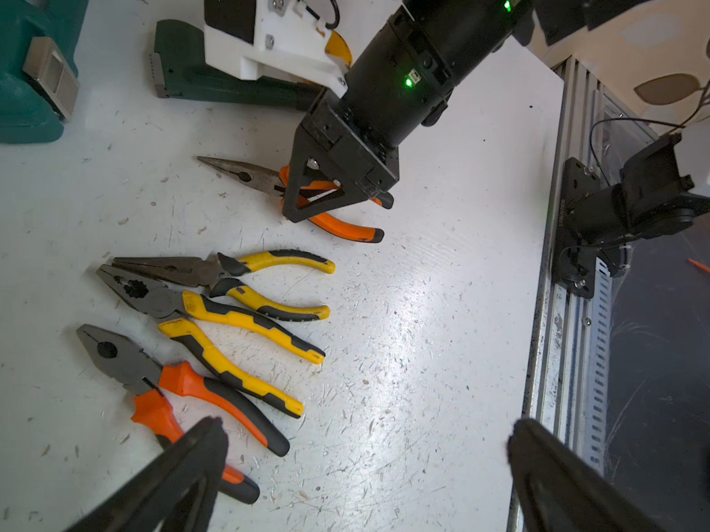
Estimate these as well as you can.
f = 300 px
**What is the depth gap between the gripper fingertips and the pliers at (215, 272), along the approach direction only? Use metres.**
0.143 meters

**State whether the pliers at (215, 272) appears left or right of the gripper.**
Left

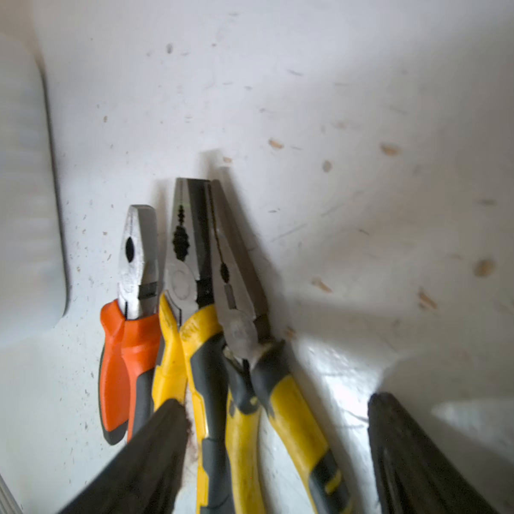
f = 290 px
**What is the depth gap between the gripper fingertips and the pliers at (127, 315), along the approach direction only? Use metres.**
0.064 meters

**State whether the pliers at (127, 315) appears left or right of the gripper.**
Left

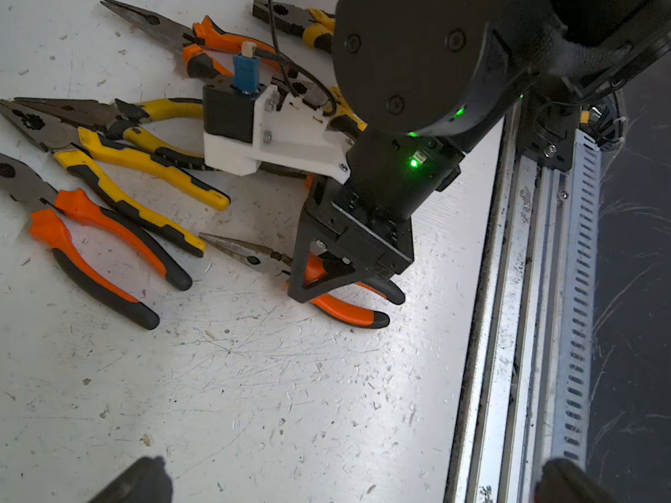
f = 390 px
**What is the depth gap between the gripper fingertips and the yellow-and-black plier at (75, 144), along the approach direction only? Use metres.**
0.228 meters

**State whether the pliers at (48, 202) appears left or right of the gripper.**
Left

